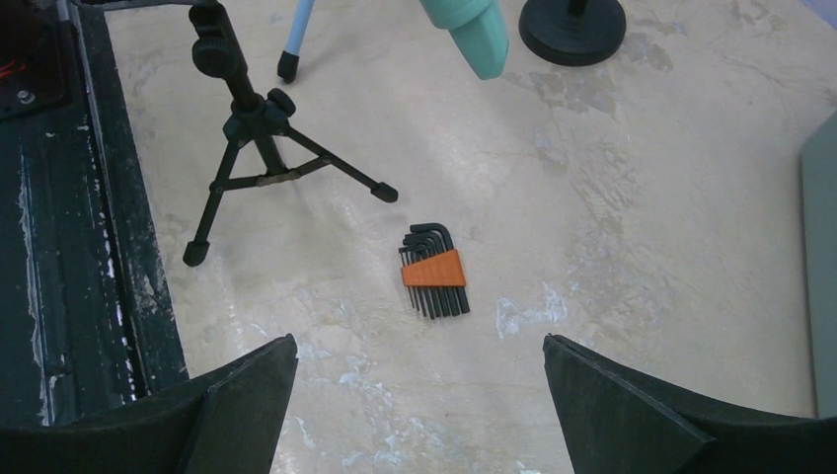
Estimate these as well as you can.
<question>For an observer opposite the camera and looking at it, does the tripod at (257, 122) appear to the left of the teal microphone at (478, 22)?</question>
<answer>No.</answer>
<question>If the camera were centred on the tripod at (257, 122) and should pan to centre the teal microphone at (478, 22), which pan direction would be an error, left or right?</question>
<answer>Left.</answer>
